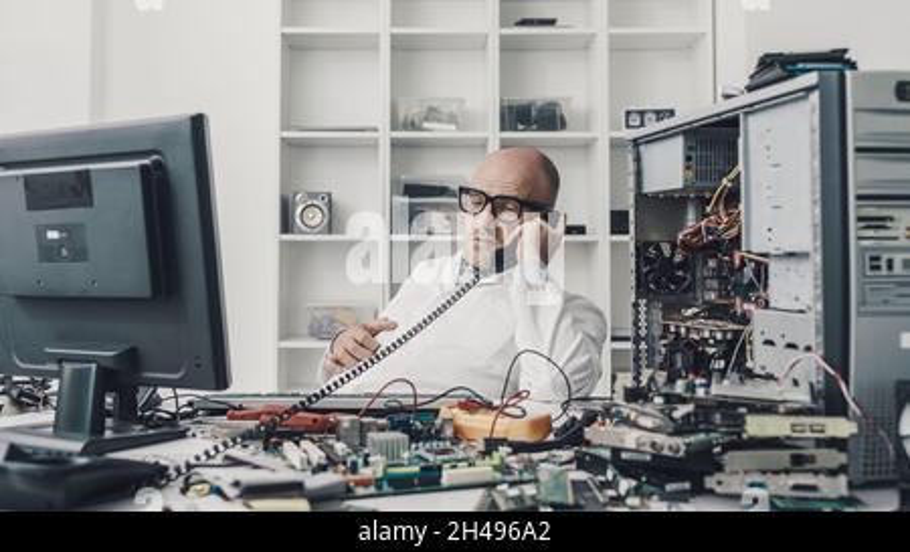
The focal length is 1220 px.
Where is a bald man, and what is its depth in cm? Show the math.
Pixel: (492, 304)
Endpoints: (419, 391), (559, 174)
Size in the image = sqrt((559 - 419)**2 + (391 - 174)**2) = 258 px
True size ~ 53.9 cm
Depth = focal length * true size / size in the image = 1220 * 53.9 / 258 = 254.9 cm
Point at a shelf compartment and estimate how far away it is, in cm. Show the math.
Pixel: (656, 39)
Endpoints: (611, 39), (706, 35)
Size in the image = sqrt((706 - 611)**2 + (39 - 35)**2) = 95 px
True size ~ 27.7 cm
Depth = focal length * true size / size in the image = 1220 * 27.7 / 95 = 355.7 cm
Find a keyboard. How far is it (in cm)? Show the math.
Pixel: (324, 405)
Endpoints: (191, 403), (472, 397)
Size in the image = sqrt((472 - 191)**2 + (403 - 397)**2) = 281 px
True size ~ 49.5 cm
Depth = focal length * true size / size in the image = 1220 * 49.5 / 281 = 214.9 cm
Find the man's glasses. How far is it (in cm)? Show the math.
Pixel: (498, 205)
Endpoints: (460, 199), (551, 211)
Size in the image = sqrt((551 - 460)**2 + (211 - 199)**2) = 92 px
True size ~ 19.5 cm
Depth = focal length * true size / size in the image = 1220 * 19.5 / 92 = 258.6 cm
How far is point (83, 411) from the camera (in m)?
1.917
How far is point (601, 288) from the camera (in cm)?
349.6
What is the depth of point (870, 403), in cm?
177.7
